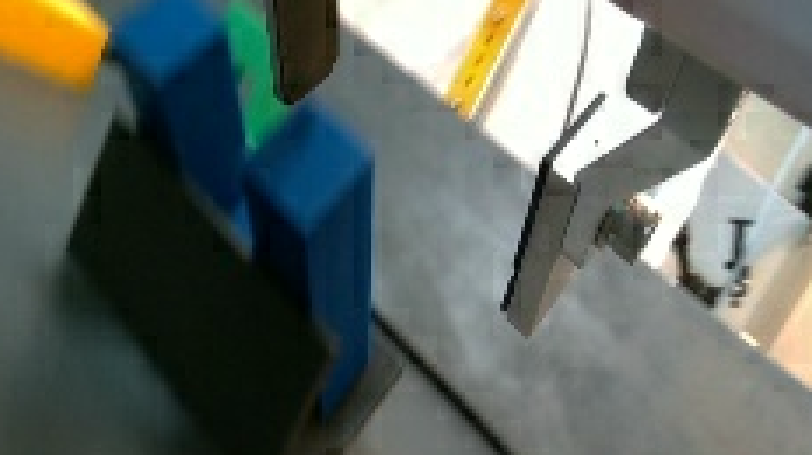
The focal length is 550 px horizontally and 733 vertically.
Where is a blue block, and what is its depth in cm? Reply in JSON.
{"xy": [309, 190], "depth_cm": 16.1}
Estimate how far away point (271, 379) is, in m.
0.181
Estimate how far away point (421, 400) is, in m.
0.360
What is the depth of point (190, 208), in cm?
19.7
